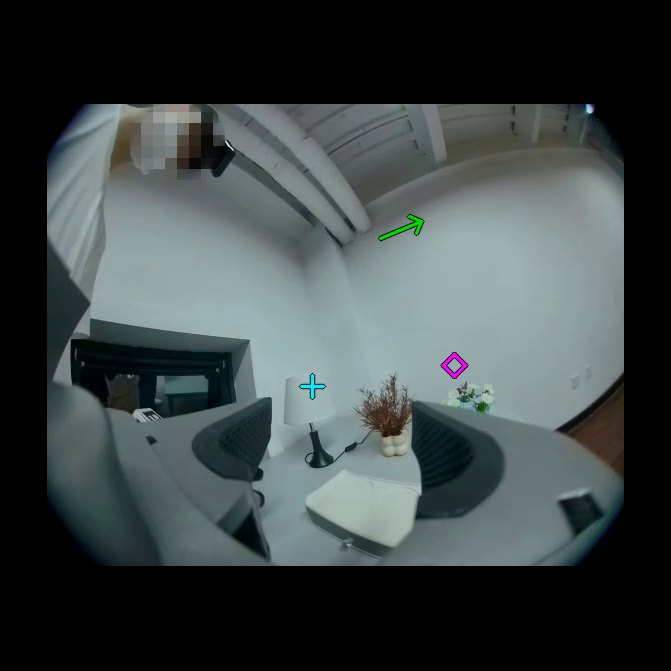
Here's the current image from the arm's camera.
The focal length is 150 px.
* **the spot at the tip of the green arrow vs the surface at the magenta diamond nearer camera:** The surface at the magenta diamond.
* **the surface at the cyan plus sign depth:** 524 mm.
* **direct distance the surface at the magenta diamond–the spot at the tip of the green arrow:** 1235 mm.
